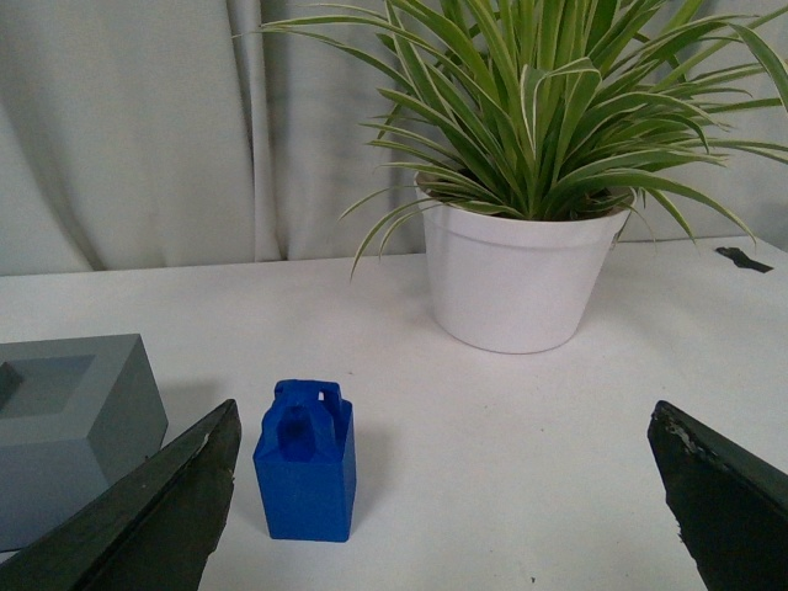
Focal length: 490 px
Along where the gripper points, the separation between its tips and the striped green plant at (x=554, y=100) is 27cm.
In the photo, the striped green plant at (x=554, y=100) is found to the right of the gripper.
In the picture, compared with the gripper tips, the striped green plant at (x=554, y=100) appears higher.
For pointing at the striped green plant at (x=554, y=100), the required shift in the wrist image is up.
